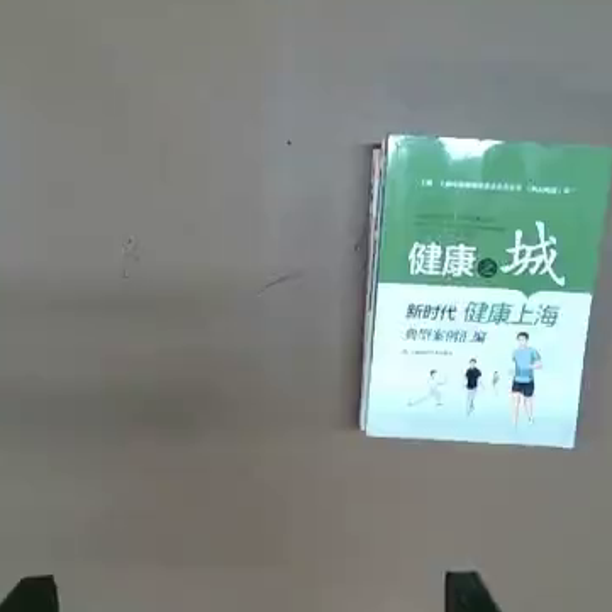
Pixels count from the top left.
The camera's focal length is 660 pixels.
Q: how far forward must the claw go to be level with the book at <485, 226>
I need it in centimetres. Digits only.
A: 36.8
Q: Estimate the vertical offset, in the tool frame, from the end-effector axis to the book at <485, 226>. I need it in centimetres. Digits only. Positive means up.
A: 10.7
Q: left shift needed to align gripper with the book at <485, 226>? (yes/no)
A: no
